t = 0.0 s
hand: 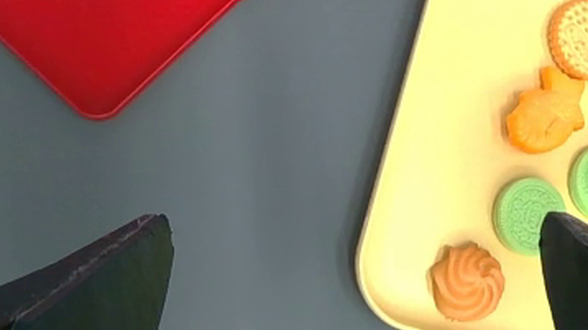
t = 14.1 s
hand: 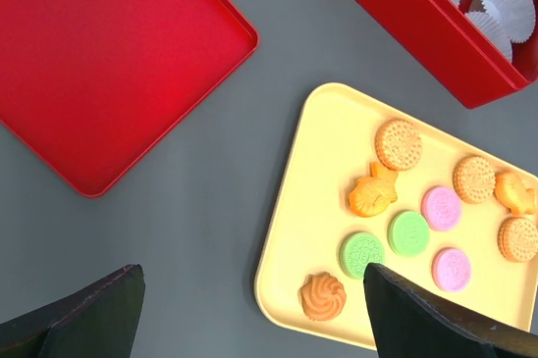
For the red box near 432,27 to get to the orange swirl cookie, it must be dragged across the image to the left.
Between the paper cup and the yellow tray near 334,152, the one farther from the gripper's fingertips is the paper cup.
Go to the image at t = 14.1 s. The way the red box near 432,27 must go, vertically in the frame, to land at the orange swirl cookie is down.
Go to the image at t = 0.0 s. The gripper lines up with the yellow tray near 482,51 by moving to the right.
